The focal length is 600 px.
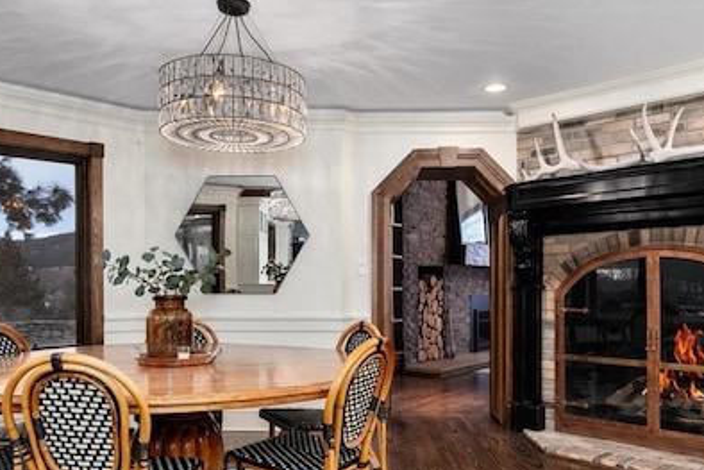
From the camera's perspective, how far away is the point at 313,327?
4.52m

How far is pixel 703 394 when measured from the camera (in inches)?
141

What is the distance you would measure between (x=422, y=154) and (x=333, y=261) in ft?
3.50

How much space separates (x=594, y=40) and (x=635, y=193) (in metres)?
0.98

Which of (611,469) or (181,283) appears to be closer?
(181,283)

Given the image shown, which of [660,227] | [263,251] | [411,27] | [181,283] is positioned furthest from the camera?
[263,251]

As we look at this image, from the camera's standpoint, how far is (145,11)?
2.95m

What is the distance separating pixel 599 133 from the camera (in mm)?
4160

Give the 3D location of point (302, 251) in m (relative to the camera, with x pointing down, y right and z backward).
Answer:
(0.13, -0.37, -4.58)

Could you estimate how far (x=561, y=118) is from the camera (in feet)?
14.1

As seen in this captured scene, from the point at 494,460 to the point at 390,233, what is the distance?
6.19 ft

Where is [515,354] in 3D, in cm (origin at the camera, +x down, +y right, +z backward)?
(88, 120, -435)

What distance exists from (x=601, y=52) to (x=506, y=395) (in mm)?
2422

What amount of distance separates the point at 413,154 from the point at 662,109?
66.3 inches

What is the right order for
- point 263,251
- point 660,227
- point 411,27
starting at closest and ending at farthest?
point 411,27, point 660,227, point 263,251

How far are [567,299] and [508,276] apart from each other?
1.49 ft

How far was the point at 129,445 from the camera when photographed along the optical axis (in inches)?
66.5

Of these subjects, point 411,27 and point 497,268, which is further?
point 497,268

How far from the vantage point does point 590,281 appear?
4132 millimetres

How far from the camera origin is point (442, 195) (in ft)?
27.1

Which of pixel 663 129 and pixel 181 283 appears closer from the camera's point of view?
pixel 181 283

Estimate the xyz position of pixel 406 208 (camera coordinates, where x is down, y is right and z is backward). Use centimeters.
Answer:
(-32, 69, -765)

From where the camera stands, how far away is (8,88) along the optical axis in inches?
158
